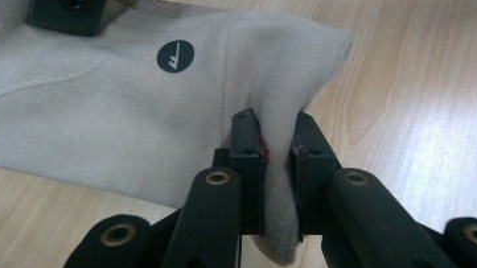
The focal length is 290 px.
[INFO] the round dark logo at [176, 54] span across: 15 mm
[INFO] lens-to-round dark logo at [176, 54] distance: 120 mm
